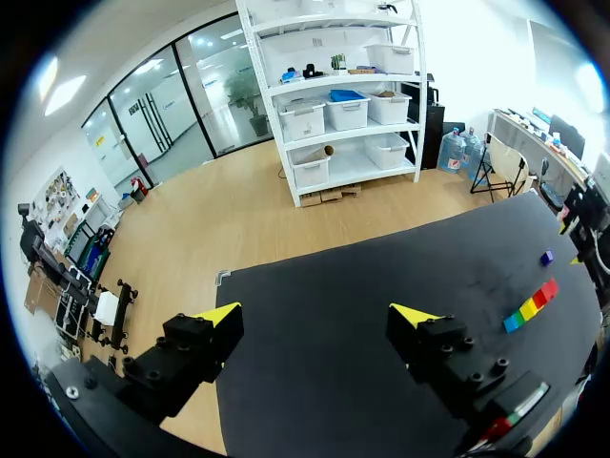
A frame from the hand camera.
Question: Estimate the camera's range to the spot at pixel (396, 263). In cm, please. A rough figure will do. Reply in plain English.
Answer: The spot at pixel (396, 263) sits 38cm from the camera.

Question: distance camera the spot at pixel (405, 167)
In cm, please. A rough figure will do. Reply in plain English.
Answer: The distance between the lens and the spot at pixel (405, 167) is 156cm.

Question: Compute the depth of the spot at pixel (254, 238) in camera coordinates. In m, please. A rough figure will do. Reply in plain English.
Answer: In this image, the depth of the spot at pixel (254, 238) is roughly 1.50m.

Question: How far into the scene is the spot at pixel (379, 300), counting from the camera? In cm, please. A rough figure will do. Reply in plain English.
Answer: In this image, the depth of the spot at pixel (379, 300) is roughly 34cm.

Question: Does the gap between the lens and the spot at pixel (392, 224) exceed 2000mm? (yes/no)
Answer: No

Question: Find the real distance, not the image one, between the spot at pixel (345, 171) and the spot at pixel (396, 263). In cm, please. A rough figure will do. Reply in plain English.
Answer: As the crow flies, the spot at pixel (345, 171) to the spot at pixel (396, 263) is 136cm.

